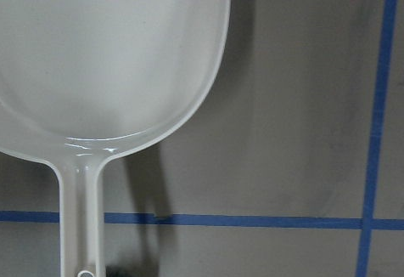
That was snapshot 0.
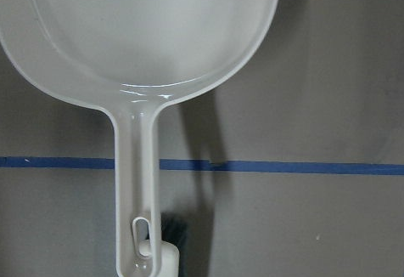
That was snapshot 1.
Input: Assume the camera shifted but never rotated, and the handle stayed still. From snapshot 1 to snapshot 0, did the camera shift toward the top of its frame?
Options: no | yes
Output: yes
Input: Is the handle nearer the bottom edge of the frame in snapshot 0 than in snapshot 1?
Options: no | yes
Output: yes
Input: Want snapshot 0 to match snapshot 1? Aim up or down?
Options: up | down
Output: down
